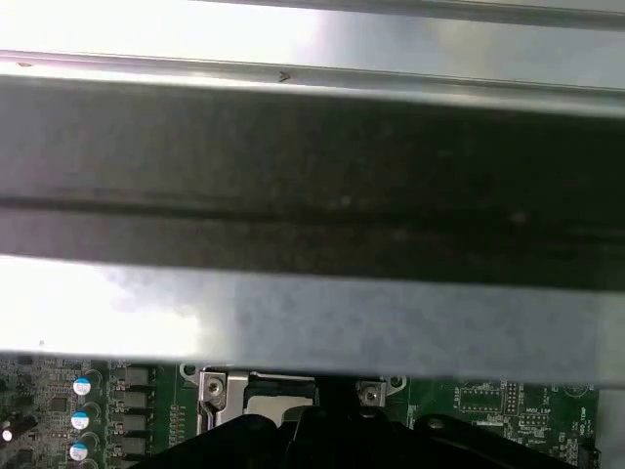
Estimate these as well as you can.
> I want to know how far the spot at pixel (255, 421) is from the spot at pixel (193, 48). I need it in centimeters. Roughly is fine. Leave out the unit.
18
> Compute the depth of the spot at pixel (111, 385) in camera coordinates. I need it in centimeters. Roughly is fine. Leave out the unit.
17
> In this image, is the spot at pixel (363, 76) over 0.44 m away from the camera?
no
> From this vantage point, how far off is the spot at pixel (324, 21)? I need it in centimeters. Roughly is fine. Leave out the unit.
20
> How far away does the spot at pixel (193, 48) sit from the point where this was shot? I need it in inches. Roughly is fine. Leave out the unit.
8
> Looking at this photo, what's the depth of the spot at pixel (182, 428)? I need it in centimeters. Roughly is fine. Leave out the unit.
17
